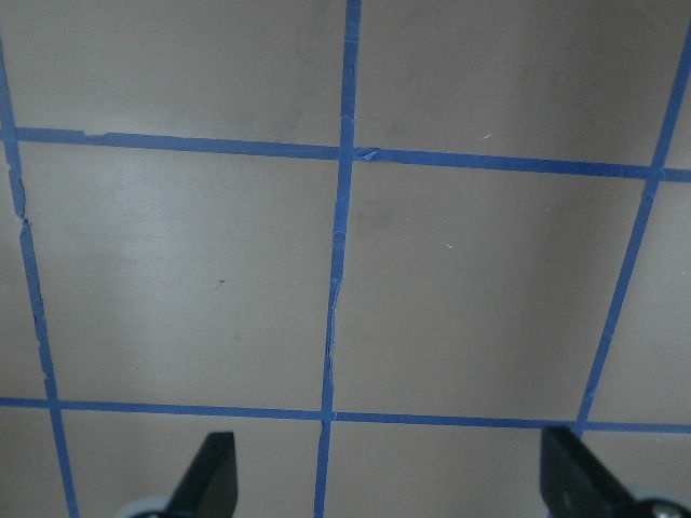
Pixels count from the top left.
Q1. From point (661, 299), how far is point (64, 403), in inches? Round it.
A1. 21 inches

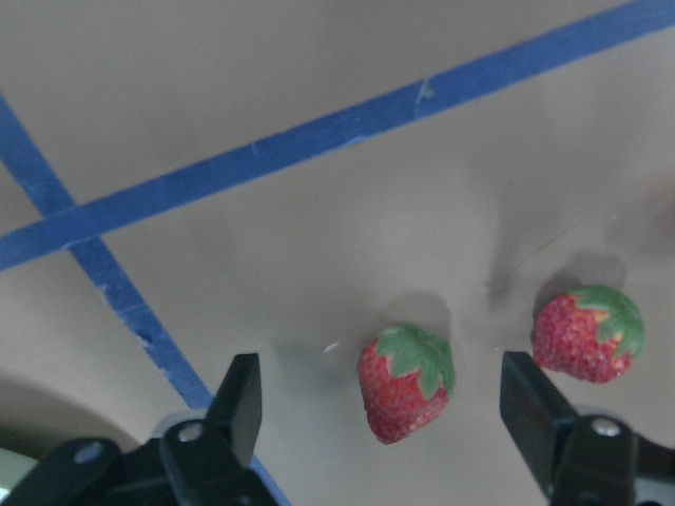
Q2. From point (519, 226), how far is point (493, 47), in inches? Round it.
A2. 2 inches

